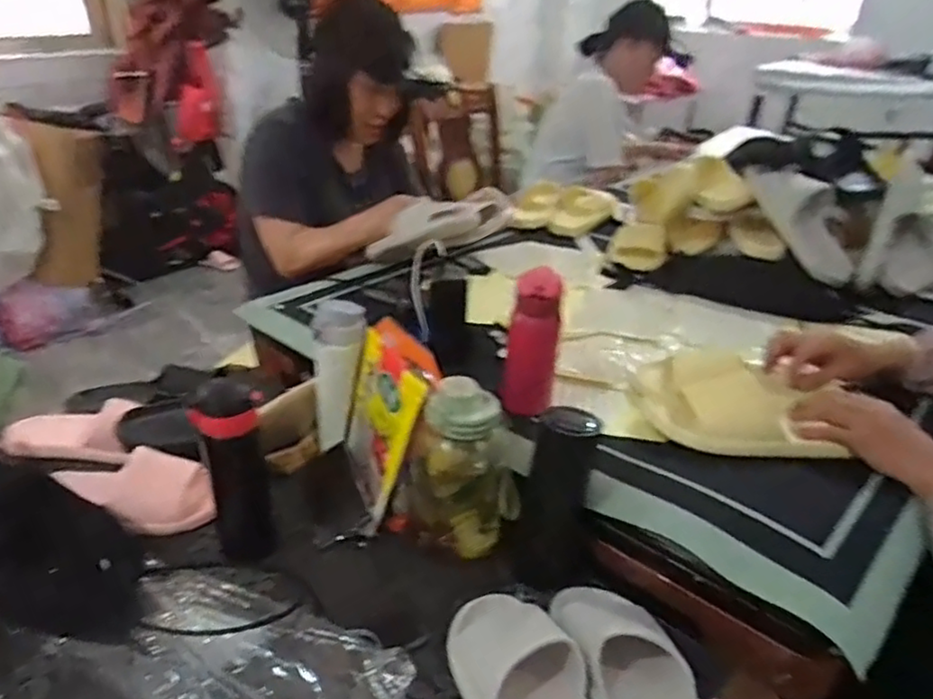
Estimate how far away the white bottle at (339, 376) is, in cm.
90.0
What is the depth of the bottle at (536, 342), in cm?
83.4
